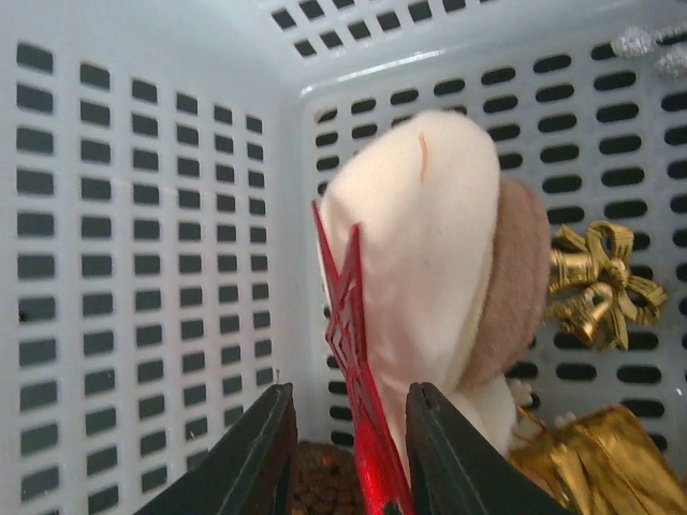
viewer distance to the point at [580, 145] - 12.5 cm
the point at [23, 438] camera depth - 9.8 cm
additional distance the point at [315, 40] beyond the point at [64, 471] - 3.9 cm
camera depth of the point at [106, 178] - 11.5 cm
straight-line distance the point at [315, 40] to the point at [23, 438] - 14.2 cm
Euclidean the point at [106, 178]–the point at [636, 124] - 15.1 cm
